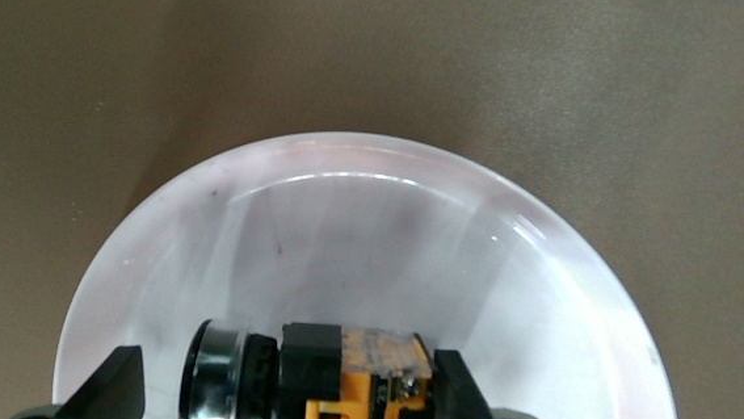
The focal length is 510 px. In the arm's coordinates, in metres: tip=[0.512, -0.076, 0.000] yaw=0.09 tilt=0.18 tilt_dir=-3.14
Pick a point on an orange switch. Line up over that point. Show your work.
Orange switch: at (337, 399)
Where the gripper would land: (293, 363)
Error right in the picture ~ 0.020 m
Error up in the picture ~ 0.007 m (measured parallel to the ground, though from here the point appears below the landing spot)
Picture right, in the arm's axes = (cos(yaw), sin(yaw)) = (cos(0.09), sin(0.09)) = (0.996, 0.090)
Picture up, in the arm's axes = (-sin(yaw), cos(yaw)) = (-0.090, 0.996)
Move = error right * picture right + error up * picture up = 0.020 * (0.996, 0.090) + 0.007 * (-0.090, 0.996) = (0.019, 0.009) m
New position = tip + move = (0.512, -0.076) + (0.019, 0.009) = (0.531, -0.067) m
Distance to move = sqrt(0.019**2 + 0.009**2) = 0.021 m
Lined up before the move (within 0.02 m)? 0.021 >= 0.02, so no
